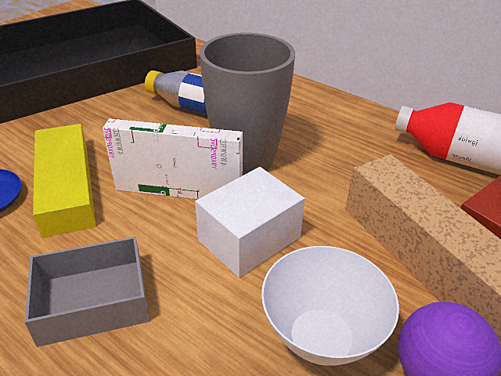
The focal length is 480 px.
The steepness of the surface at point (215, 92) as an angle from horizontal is 87°.
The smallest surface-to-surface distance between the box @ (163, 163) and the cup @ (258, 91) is 0.017 m.
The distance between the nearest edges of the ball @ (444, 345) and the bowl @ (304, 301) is 0.008 m.
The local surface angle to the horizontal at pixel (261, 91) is 88°.
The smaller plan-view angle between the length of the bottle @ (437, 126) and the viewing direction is 63°.
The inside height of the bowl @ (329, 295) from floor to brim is 0.050 m.
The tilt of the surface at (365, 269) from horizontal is 73°.
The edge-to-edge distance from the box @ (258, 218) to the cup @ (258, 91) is 0.038 m.
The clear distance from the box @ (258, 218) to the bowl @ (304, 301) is 0.038 m.
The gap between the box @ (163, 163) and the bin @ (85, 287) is 0.090 m.
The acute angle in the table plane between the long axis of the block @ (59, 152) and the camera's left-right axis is 72°.
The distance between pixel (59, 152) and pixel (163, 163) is 0.121 m.
